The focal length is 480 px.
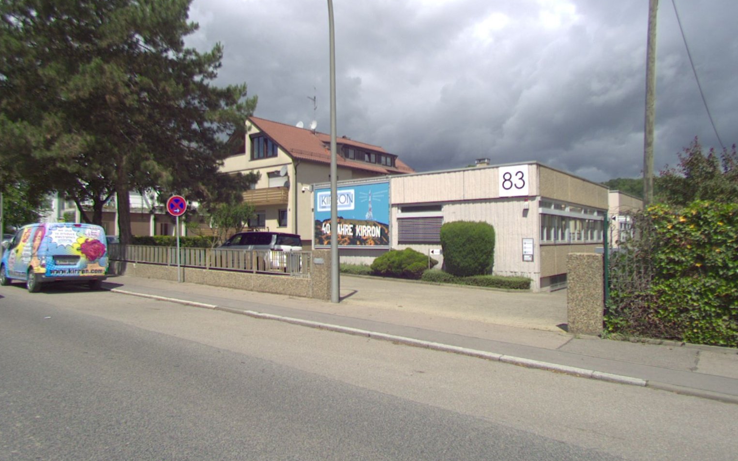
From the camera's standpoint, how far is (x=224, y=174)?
1986 centimetres

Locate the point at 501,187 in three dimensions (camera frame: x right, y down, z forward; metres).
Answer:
(5.46, -1.74, 20.02)

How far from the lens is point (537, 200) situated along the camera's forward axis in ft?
63.2

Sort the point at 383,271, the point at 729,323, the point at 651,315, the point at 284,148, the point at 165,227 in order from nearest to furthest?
the point at 729,323
the point at 651,315
the point at 383,271
the point at 284,148
the point at 165,227

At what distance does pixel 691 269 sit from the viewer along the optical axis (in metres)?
6.81

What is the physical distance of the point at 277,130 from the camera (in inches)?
1413

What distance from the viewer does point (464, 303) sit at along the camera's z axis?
460 inches

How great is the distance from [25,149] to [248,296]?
29.7ft

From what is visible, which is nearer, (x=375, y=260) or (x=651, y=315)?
(x=651, y=315)

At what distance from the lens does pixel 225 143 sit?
20192 mm

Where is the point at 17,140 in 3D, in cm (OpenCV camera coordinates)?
(-1045, -260, 1397)

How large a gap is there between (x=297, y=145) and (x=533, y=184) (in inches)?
787

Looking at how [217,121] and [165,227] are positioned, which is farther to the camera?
[165,227]

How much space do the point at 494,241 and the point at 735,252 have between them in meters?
13.3

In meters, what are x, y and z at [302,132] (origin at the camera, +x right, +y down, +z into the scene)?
(-5.43, -7.72, 38.91)

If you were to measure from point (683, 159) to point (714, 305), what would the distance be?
10.3 m

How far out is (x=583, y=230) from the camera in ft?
81.0

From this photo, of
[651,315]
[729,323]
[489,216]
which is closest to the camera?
[729,323]

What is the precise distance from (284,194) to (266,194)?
1.50 m

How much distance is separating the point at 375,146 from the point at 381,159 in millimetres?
5960

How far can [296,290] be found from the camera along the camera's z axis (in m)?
11.5

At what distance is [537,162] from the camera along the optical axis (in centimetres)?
1932

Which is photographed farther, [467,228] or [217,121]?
[467,228]
